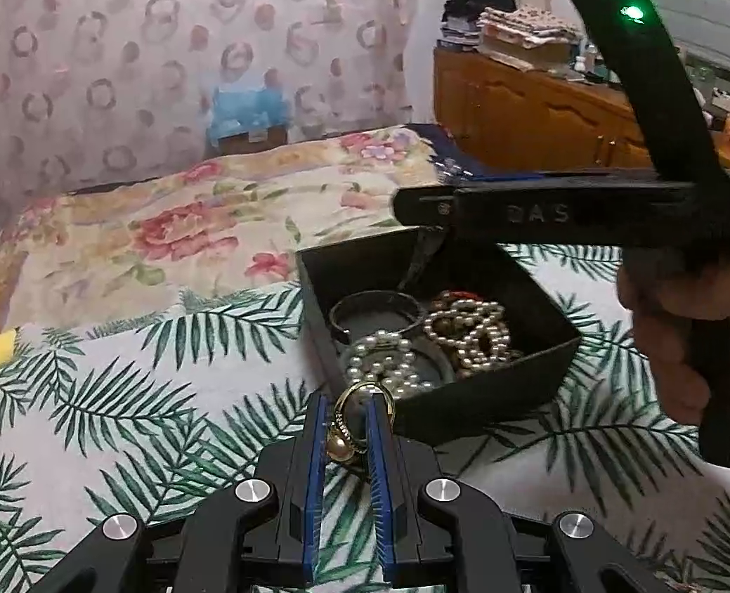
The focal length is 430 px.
### How far does the camera sit from the point at (251,149)? (in m)
1.7

### Estimate depth: the point at (56,234). (in m)
1.0

### I'd like the distance from the camera to the point at (97,1). (in m)
1.2

### Which is nearest the camera out of the point at (85,204) and the point at (114,34)?
point at (85,204)

### How far is the point at (56,234) to the point at (240,26)? (in m)
1.3

### The point at (97,1) is how far from the point at (251,149)? (in m)
1.0

### In this picture, how far from the camera is the point at (240,26)? (in m)
1.6

